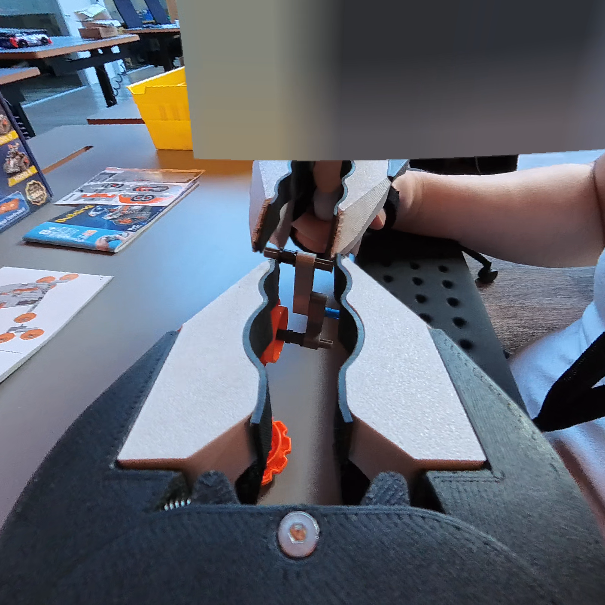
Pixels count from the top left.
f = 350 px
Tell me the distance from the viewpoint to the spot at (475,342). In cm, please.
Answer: 22.8 cm
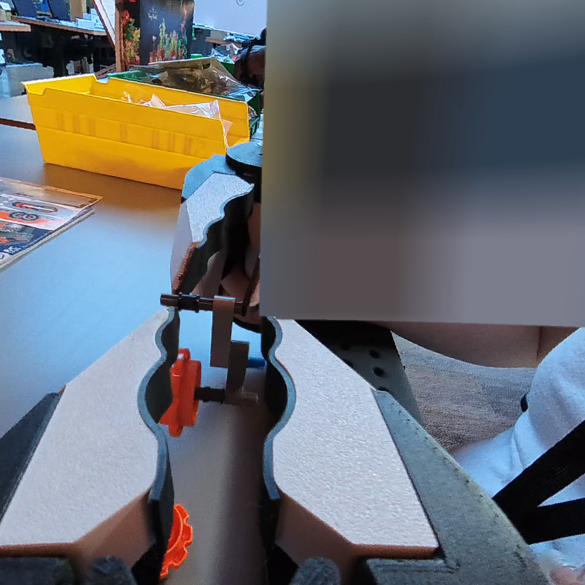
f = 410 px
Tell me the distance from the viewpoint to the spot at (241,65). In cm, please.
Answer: 83.0 cm
